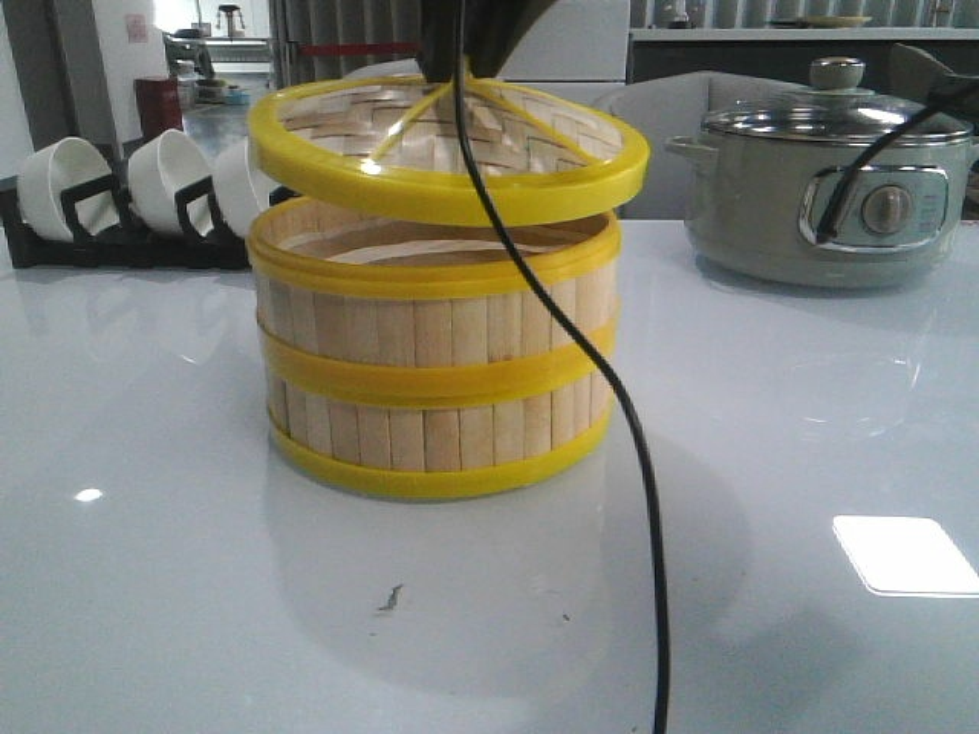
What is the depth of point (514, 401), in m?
0.389
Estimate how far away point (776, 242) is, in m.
0.667
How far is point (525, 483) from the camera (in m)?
0.410
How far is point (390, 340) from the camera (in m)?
0.366
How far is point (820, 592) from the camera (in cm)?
33.9
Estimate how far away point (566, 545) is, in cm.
37.1
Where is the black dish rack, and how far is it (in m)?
(98, 233), 0.845 m
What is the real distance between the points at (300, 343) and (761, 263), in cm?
45.8
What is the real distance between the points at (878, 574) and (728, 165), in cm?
44.1
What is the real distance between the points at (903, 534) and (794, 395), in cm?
15.7
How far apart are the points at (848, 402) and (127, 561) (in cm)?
44.4
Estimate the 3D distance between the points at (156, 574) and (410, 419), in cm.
13.9
